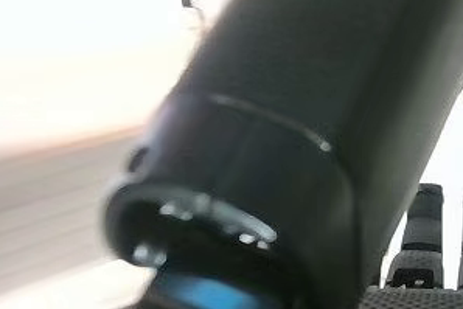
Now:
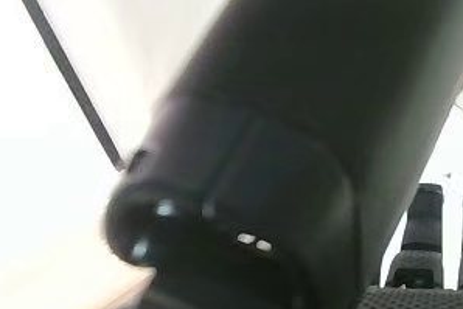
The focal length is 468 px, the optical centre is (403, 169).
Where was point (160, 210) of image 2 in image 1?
on the gripper
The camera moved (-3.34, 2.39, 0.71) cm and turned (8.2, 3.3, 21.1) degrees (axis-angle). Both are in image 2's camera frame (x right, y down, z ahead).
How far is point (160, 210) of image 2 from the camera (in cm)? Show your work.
In image 1: it moves with the camera, so can't triangulate
Depth ≈ 4.9 cm
